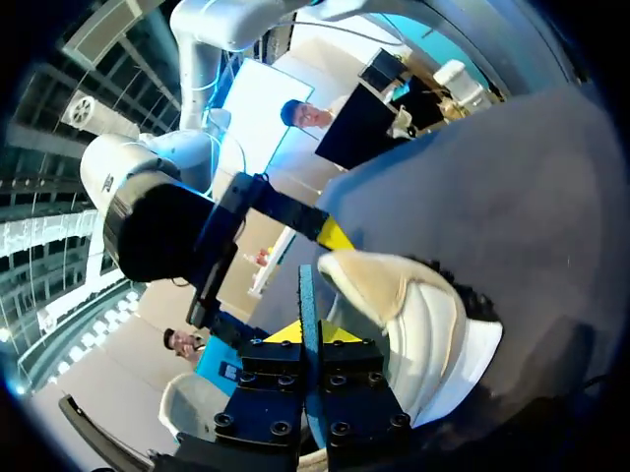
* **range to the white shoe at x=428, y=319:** 3.0 inches
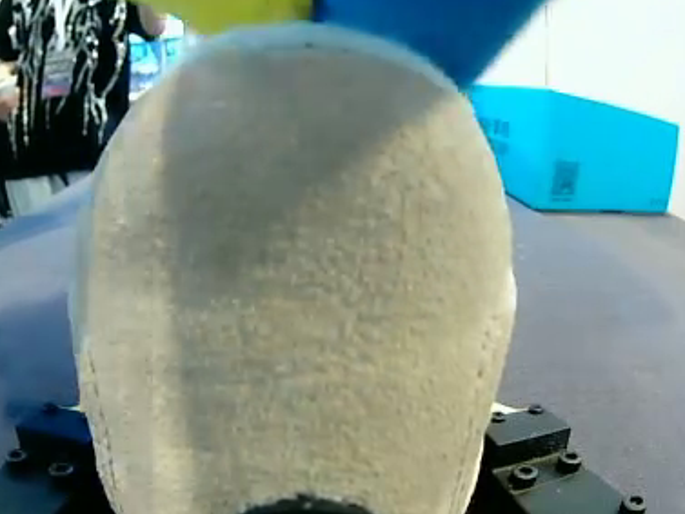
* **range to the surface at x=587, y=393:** 5.9 inches
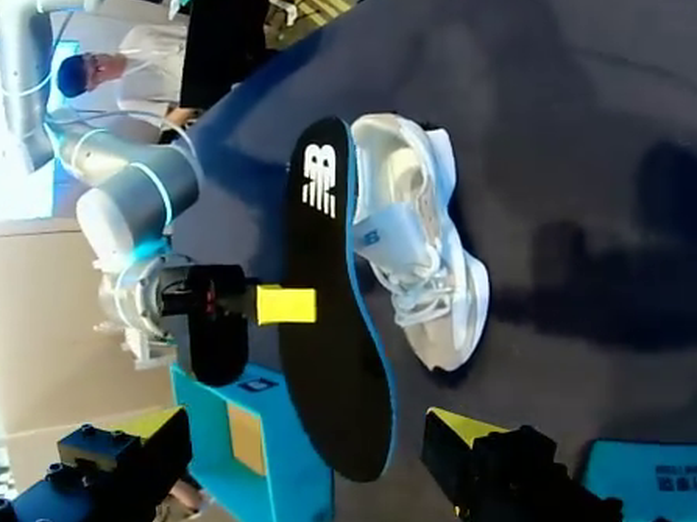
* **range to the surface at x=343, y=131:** 8.4 inches
